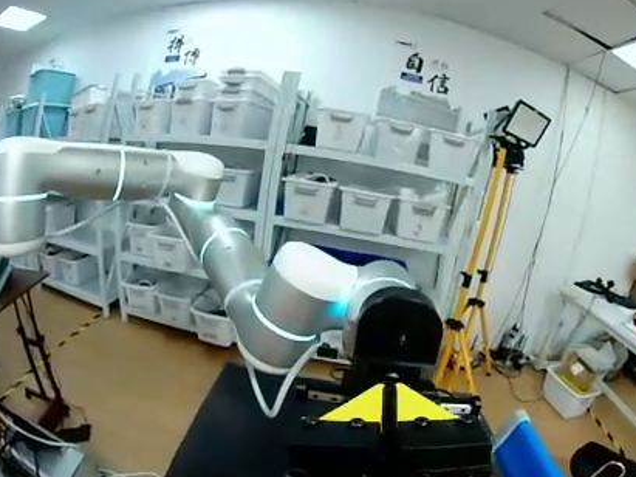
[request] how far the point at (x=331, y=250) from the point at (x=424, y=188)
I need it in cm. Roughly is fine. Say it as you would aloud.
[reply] eighty centimetres
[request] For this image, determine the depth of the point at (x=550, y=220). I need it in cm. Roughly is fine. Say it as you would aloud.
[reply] two hundred fifteen centimetres
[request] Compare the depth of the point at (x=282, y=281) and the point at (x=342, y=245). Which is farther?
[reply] the point at (x=342, y=245)
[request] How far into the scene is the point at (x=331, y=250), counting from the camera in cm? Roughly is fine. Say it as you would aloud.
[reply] two hundred forty-one centimetres
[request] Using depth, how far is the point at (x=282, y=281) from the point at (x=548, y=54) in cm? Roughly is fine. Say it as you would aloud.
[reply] two hundred eighty-one centimetres
